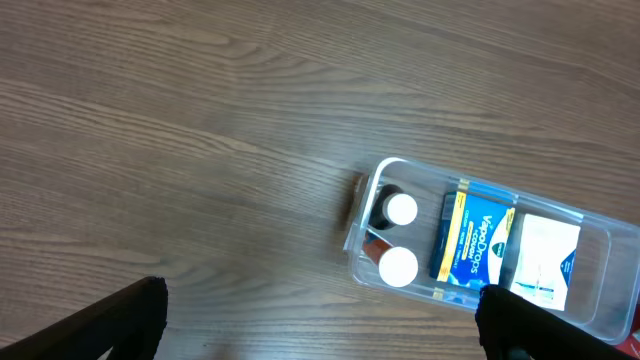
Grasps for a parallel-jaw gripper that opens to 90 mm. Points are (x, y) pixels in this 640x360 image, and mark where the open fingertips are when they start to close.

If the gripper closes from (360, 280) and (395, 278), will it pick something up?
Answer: No

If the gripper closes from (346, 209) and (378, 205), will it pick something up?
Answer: Yes

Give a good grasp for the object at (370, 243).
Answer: [[347, 240], [428, 247]]

